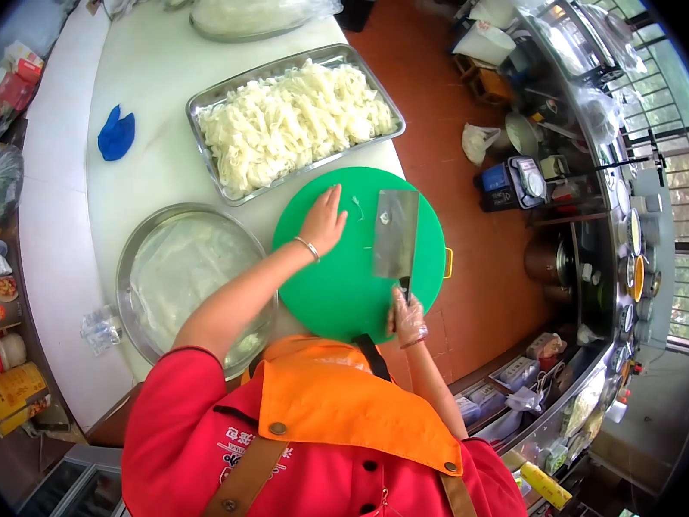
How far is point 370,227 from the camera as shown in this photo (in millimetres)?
592

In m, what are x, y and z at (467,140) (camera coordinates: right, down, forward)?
(0.830, -0.783, 1.504)

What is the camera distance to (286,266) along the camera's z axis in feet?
1.444

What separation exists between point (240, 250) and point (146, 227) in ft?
0.872

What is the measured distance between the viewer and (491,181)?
1.368 meters

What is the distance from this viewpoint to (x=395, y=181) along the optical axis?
603mm

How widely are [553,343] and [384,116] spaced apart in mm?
1799

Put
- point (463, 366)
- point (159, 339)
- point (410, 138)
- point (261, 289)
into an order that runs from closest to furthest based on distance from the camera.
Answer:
point (261, 289)
point (159, 339)
point (463, 366)
point (410, 138)

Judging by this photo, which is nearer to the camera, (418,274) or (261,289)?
(261,289)

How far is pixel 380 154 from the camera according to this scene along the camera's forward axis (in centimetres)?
65.2

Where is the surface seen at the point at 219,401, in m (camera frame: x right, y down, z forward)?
(-0.122, 0.142, 0.213)

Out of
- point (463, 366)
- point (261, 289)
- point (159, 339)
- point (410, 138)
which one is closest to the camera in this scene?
point (261, 289)

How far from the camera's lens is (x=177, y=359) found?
0.809ft

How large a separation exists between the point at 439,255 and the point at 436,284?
71 millimetres

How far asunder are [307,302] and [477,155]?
60.35 inches

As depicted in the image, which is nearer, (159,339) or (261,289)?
(261,289)

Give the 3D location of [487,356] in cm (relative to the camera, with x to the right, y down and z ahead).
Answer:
(100.1, 67.3, 154.9)

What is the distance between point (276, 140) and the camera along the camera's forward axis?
53.5 cm

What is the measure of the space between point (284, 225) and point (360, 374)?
37.3 cm

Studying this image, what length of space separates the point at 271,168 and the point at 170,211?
0.278 meters

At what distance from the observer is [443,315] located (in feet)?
5.634

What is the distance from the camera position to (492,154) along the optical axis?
148.4 centimetres
